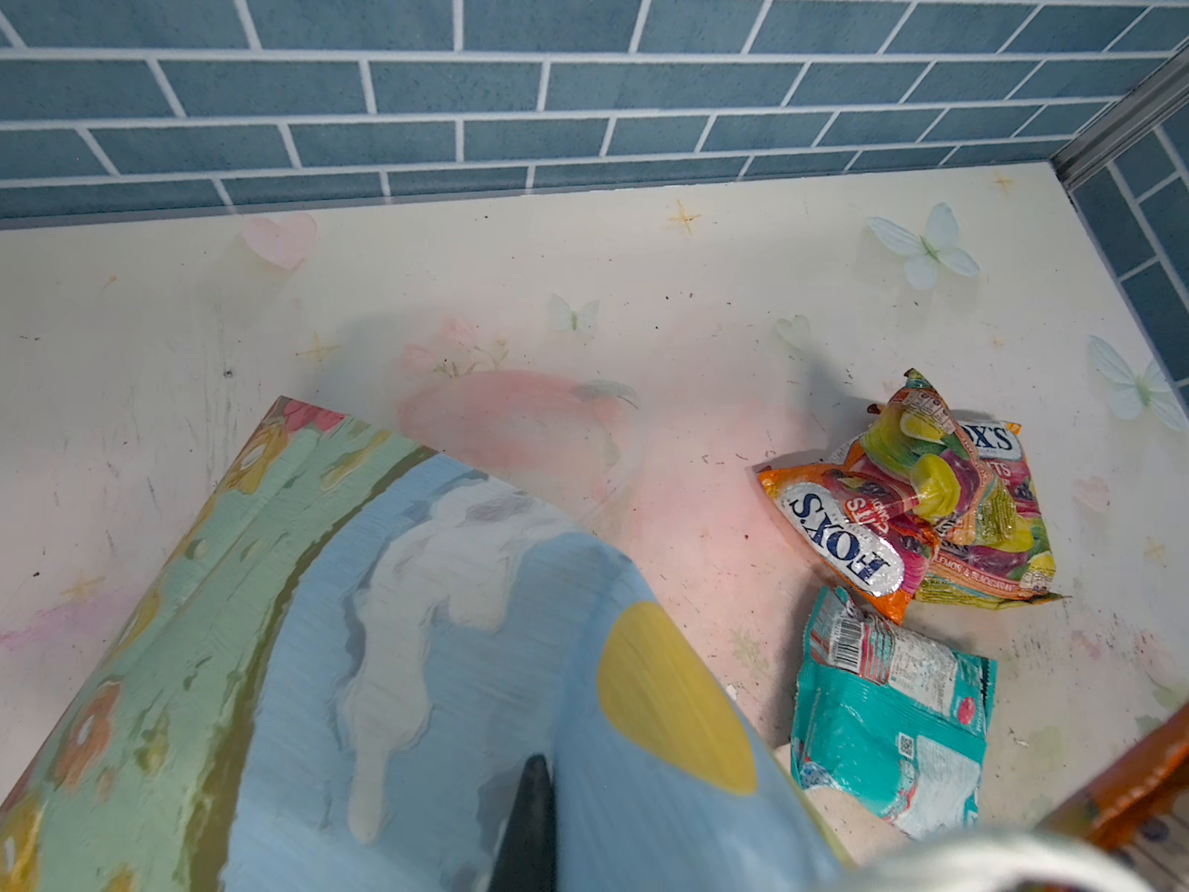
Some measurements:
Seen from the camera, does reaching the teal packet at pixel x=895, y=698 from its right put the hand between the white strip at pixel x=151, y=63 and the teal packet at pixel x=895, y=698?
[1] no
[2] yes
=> [1]
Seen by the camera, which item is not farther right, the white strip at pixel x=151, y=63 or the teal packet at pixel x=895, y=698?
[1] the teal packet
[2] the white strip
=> [2]
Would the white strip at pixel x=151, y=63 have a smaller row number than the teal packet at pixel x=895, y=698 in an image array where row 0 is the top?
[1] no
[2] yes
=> [2]
